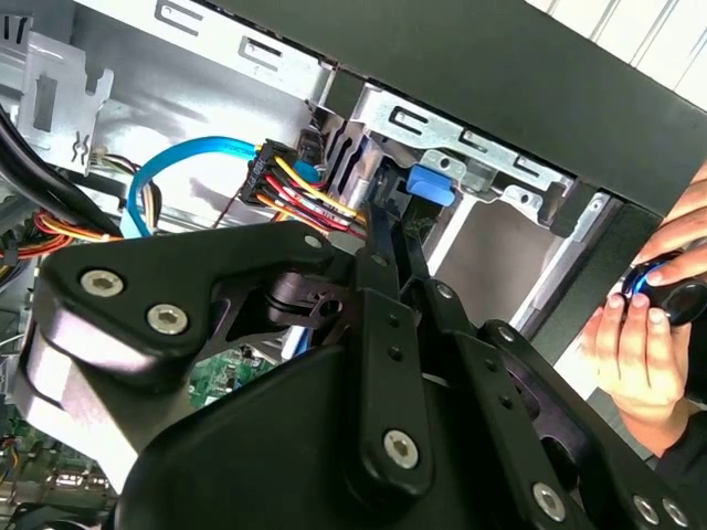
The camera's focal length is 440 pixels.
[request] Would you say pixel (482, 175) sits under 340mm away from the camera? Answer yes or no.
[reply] yes
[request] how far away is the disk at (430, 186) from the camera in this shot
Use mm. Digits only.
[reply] 152
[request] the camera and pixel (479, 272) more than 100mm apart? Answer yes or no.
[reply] yes
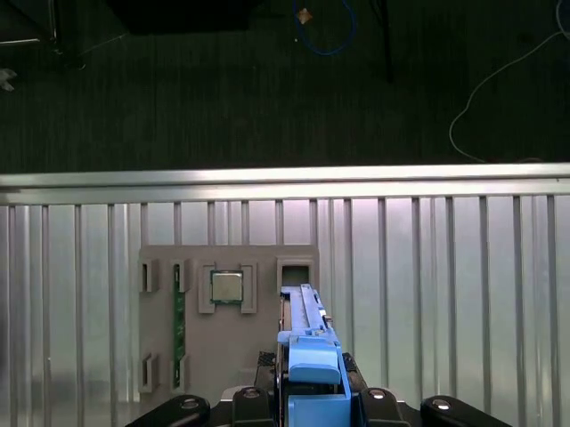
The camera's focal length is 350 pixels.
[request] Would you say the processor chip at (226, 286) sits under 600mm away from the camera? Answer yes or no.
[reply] yes
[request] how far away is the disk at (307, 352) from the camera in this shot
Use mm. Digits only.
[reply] 128
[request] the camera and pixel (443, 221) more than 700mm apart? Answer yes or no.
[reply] no
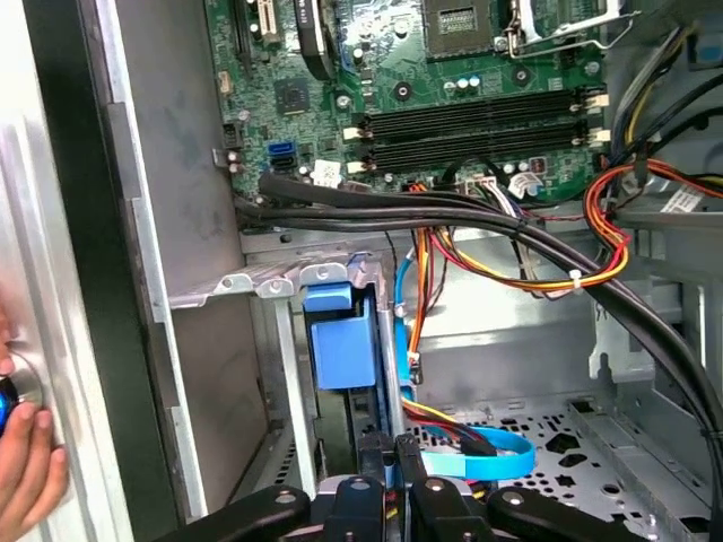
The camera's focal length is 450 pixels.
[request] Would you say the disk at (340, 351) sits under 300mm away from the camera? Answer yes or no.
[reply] yes
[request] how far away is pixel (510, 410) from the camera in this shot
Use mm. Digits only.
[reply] 326
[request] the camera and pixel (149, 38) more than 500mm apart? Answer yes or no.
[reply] no
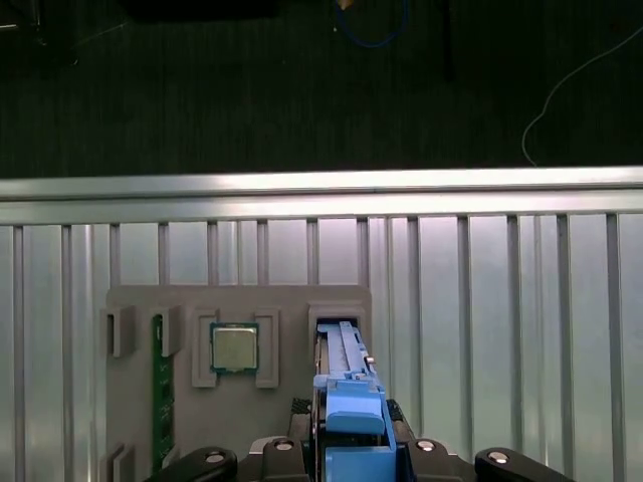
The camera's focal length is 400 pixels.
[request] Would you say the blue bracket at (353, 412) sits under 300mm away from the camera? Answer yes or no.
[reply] yes
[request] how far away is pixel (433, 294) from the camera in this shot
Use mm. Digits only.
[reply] 314
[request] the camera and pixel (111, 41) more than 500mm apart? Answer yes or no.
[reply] yes
